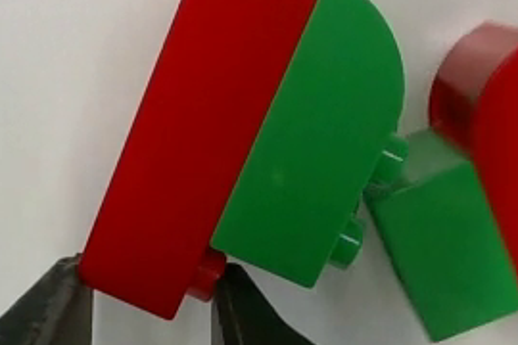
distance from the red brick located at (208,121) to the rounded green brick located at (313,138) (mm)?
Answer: About 17mm, straight-line.
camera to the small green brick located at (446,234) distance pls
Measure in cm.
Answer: Depth: 14cm.
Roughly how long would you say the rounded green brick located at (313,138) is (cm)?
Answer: About 5cm, I think.
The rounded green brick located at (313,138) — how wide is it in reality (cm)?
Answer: Around 2cm, I'd say.
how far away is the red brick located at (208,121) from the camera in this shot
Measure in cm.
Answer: 12cm.
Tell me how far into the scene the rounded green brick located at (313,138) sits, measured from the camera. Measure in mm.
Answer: About 121mm.
